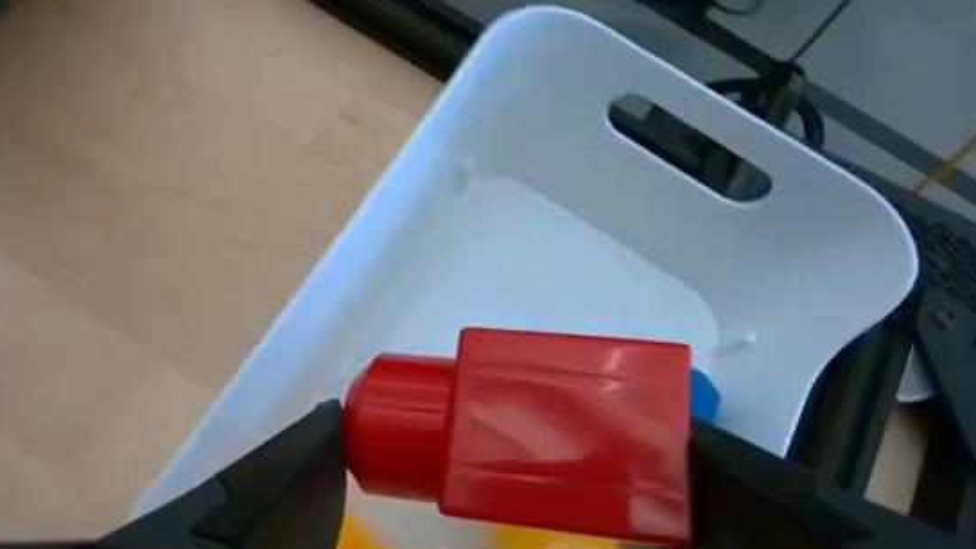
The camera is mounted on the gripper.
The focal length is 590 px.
how big is the red block near [530, 431] lengthwise
Tell me briefly. -> close to 5.4cm
